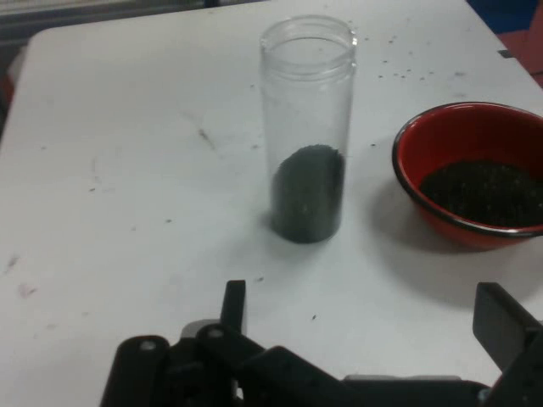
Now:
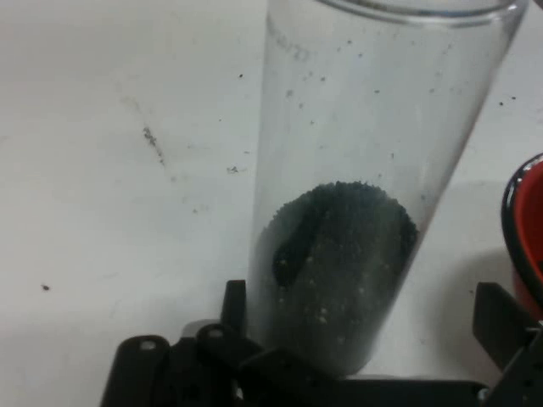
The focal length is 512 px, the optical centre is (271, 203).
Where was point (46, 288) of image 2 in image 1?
[167, 220]
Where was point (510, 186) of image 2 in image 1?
[396, 140]
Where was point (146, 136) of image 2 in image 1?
[201, 134]
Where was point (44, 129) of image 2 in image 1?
[141, 137]
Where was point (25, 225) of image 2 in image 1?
[148, 191]
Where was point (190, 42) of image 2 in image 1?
[215, 68]
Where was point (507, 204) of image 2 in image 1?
[394, 150]
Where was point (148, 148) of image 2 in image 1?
[203, 141]
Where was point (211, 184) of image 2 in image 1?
[243, 157]
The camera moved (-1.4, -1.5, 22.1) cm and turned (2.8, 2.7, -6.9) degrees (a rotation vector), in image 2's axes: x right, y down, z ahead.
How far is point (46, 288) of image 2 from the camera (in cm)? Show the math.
Same point in image 1: (167, 220)
Lens distortion: small
Corrected for the turn = (167, 220) rotated by (-2.8, -2.7, 6.9) degrees = (139, 231)
Shift in x = 139 - 46 = 93 px
Pixels from centre = 139 - 271 = -132 px
Depth = (focal length · move right - pixels from centre · move ahead) / shift = (512 · (-1.4) - (-132) · 22.1) / 93 = (-716.8 - (-2917.2)) / 93 = 2200.4 / 93 = 23.7 cm
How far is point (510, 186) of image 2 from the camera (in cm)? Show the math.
Same point in image 1: (396, 140)
Lens distortion: small
Corrected for the turn = (396, 140) rotated by (-2.8, -2.7, 6.9) degrees = (375, 180)
Shift in x = 375 - 510 = -135 px
Pixels from centre = 375 - 271 = 104 px
Depth = (focal length · move right - pixels from centre · move ahead) / shift = (512 · (-1.4) - 104 · 22.1) / (-135) = (-716.8 - 2298.4) / (-135) = -3015.2 / (-135) = 22.3 cm
